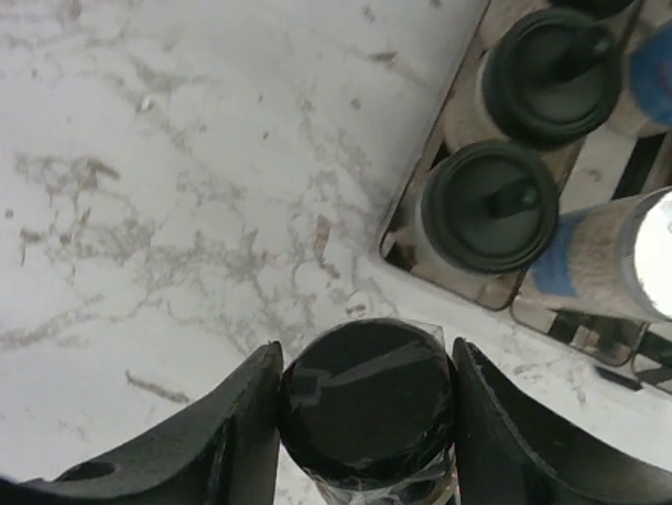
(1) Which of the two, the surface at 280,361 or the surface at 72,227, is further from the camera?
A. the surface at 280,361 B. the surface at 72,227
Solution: B.
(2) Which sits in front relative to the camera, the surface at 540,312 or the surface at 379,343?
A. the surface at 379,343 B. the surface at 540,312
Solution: A.
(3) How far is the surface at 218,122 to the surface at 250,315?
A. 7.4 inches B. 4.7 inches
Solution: B.
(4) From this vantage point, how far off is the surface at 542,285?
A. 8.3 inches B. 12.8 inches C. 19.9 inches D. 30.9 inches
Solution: B.
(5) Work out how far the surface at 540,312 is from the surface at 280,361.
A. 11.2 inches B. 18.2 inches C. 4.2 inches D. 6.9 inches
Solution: A.
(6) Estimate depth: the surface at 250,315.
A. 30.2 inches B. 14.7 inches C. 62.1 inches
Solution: B.
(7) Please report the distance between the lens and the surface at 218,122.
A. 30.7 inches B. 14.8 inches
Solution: B.
